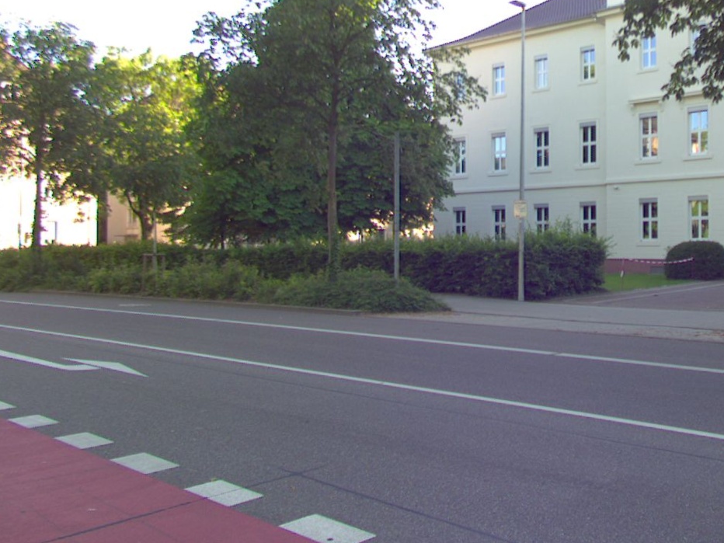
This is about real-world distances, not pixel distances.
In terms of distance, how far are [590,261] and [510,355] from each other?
13.8 meters

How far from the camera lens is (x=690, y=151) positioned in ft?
112

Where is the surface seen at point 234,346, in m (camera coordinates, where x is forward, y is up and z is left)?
(12.27, -1.08, 1.84)

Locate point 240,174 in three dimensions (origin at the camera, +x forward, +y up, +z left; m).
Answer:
(36.73, 4.36, 5.40)

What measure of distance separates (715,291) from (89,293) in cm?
2206

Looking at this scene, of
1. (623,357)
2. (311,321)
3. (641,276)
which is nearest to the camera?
(623,357)

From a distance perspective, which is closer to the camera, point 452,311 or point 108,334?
point 108,334

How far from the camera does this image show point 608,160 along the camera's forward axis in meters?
37.2

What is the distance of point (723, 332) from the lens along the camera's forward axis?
1393cm

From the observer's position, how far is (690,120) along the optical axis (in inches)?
1337

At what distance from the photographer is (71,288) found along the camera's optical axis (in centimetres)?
3114

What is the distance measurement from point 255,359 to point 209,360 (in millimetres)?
611

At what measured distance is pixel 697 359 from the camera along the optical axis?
1004 cm

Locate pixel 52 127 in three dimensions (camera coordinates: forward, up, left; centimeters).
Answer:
(3098, 525, 1127)

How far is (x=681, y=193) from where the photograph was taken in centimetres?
3418

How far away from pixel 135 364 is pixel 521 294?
13.9 metres

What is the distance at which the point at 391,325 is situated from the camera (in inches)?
634

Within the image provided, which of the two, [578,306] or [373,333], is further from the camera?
[578,306]

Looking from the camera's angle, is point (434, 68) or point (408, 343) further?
point (434, 68)

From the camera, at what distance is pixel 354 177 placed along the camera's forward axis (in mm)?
33836

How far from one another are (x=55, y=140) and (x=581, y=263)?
2121 centimetres

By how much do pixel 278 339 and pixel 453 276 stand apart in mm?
11563

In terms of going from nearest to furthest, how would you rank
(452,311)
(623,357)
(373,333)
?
(623,357) → (373,333) → (452,311)
